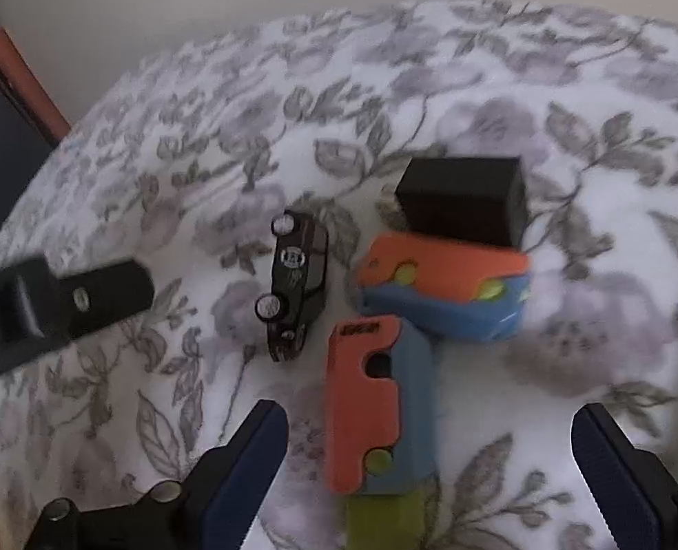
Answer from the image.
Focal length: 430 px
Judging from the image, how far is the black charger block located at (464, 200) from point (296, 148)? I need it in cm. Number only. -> 16.0
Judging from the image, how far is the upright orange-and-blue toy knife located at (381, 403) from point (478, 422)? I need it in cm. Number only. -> 4.0
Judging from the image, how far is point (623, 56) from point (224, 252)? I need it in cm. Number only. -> 30.6
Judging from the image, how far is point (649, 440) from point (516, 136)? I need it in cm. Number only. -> 17.5
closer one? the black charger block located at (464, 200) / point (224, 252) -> black charger block located at (464, 200)
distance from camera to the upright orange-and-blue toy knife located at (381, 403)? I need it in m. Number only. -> 0.150
